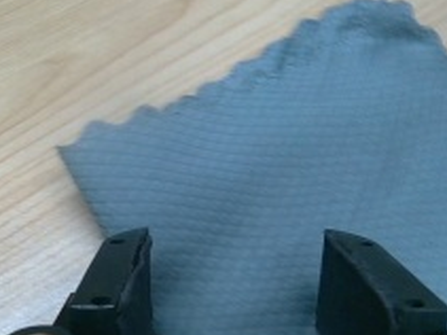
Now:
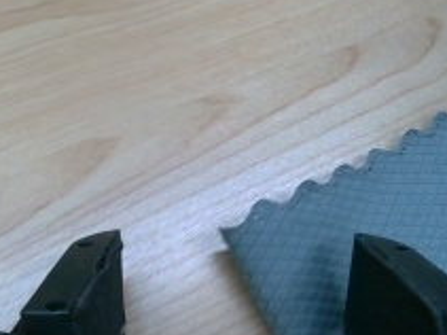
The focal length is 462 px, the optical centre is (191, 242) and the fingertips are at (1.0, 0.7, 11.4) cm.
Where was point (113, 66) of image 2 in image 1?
out of view
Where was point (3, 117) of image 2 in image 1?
out of view
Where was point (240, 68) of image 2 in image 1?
[80, 30]
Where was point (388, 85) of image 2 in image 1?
[218, 22]
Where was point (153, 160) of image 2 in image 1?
[1, 117]
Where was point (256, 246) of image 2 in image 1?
[89, 163]
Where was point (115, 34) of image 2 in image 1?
out of view
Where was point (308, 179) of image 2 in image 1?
[144, 104]
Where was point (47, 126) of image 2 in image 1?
out of view
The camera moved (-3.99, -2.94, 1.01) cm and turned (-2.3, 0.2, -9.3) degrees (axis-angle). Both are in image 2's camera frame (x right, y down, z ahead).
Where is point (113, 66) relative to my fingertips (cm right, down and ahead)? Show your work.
In image 1: out of view, so can't triangulate
Depth ≈ 13.8 cm
Right of the camera = (x - centre x) × depth / focal length = (113 - 191) × 13.8 / 462 = -2.3 cm
Down from the camera = (y - centre y) × depth / focal length = (66 - 242) × 13.8 / 462 = -5.3 cm
Offset = (right, down, depth) - fingertips = (-2.3, -5.3, 13.8) - (1.0, 0.7, 11.4) = (-3.3, -6.0, 2.4) cm
Between the fingers? no
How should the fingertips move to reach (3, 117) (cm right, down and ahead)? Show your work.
In image 1: out of view, so can't triangulate
Depth ≈ 12.8 cm
Right of the camera = (x - centre x) × depth / focal length = (3 - 191) × 12.8 / 462 = -5.2 cm
Down from the camera = (y - centre y) × depth / focal length = (117 - 242) × 12.8 / 462 = -3.5 cm
Offset = (right, down, depth) - fingertips = (-5.2, -3.5, 12.8) - (1.0, 0.7, 11.4) = (-6.2, -4.2, 1.4) cm
Between the fingers? no
